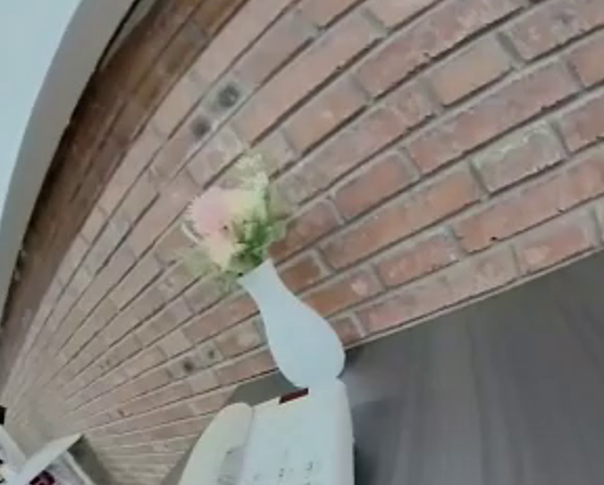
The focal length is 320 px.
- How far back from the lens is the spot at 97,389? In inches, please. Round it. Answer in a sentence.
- The z-distance from the camera to the spot at 97,389 is 36 in.
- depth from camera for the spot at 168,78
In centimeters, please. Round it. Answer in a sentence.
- The estimated depth of the spot at 168,78 from the camera is 52 cm.
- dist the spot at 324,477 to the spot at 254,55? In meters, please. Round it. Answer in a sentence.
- The Euclidean distance from the spot at 324,477 to the spot at 254,55 measures 0.54 m.
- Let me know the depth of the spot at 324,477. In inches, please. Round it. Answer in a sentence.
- The estimated depth of the spot at 324,477 from the camera is 8 in.
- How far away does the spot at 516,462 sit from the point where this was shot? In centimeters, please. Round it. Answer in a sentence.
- The spot at 516,462 has a depth from the camera of 18 cm.
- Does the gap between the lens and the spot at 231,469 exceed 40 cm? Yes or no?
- no
